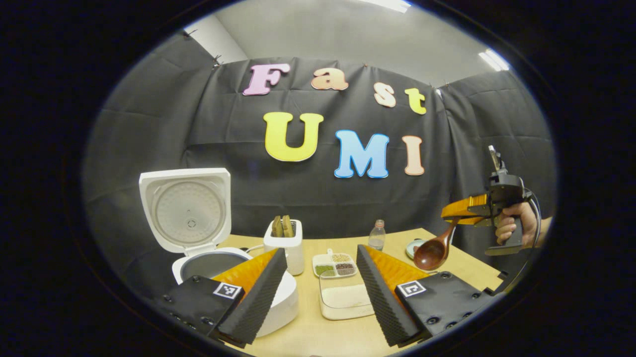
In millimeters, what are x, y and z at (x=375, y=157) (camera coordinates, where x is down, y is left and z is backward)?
(-165, -348, -923)

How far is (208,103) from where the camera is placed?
76.4 cm

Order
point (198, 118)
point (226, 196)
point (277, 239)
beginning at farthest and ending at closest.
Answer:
point (198, 118)
point (277, 239)
point (226, 196)

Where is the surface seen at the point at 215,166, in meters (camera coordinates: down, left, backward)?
(-0.102, 0.631, -0.822)

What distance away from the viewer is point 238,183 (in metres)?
0.86

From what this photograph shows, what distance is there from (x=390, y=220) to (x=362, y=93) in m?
0.99

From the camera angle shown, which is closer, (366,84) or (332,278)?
(332,278)

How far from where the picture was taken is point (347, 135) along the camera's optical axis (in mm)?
909

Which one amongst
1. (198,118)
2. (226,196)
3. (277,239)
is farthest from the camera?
(198,118)

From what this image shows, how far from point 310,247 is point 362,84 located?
1213 millimetres

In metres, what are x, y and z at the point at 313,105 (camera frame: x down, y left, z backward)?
(-0.527, 0.032, -0.879)

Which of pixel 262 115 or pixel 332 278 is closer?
pixel 332 278

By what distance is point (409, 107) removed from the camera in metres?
0.91

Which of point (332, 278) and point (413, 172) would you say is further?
point (413, 172)

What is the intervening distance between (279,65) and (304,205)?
113.3 cm

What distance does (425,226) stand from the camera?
0.86 metres

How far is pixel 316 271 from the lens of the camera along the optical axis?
510 mm

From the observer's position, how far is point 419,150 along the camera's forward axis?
0.92 m

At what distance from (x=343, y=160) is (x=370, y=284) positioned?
2.857 ft

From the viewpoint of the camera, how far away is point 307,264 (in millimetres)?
578

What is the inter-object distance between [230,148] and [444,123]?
151.7 centimetres

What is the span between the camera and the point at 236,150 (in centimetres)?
83.9

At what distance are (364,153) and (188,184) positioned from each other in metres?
0.89
